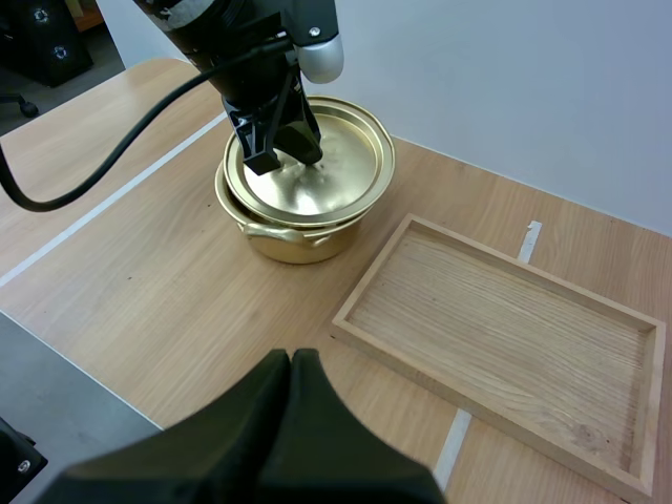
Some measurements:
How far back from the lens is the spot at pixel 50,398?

102.3 centimetres.

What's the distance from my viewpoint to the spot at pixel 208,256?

43.0 centimetres.

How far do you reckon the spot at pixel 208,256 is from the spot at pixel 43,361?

96.3 centimetres.

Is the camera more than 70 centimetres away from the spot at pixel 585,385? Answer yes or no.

No.

